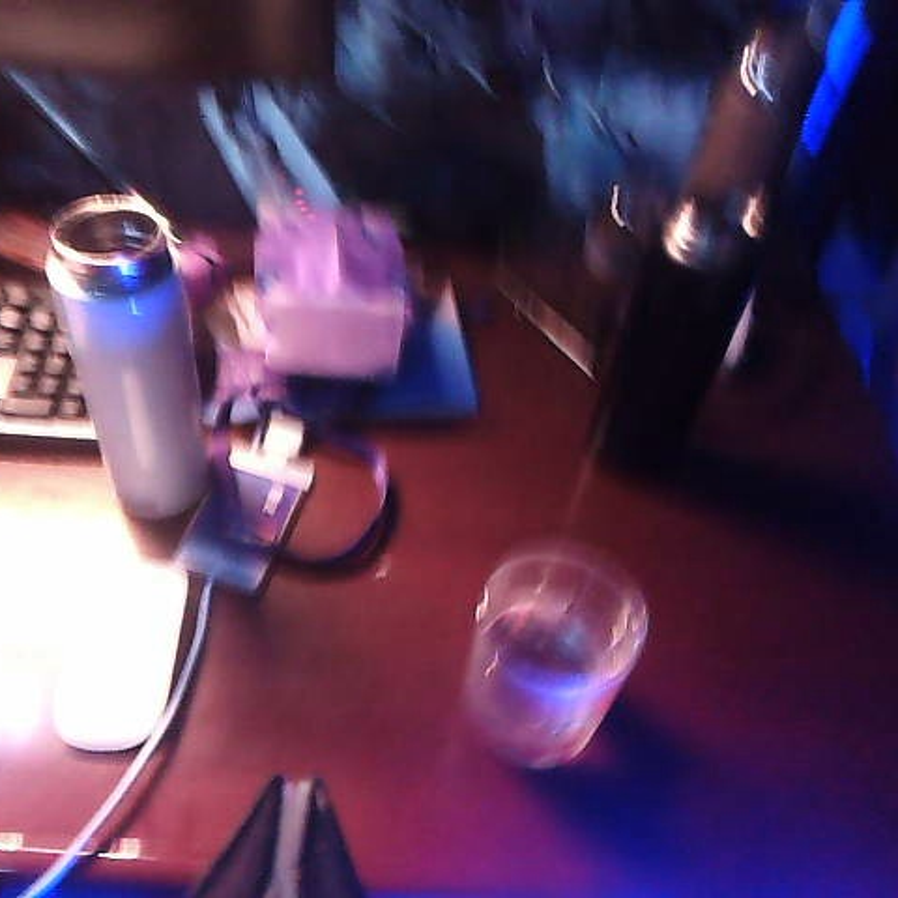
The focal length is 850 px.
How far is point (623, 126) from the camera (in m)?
0.804
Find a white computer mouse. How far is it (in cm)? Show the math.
Location: (118, 665)
Edge pixels: (96, 751), (140, 575)
Size in the image = √((140 − 96)² + (751 − 575)²) = 181 px
Physical size ≈ 10.5 cm
Depth = focal length × physical size ÷ size in the image = 850 × 10.5 ÷ 181 = 49.3 cm
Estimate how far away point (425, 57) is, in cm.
78.7
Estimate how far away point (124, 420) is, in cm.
49.6
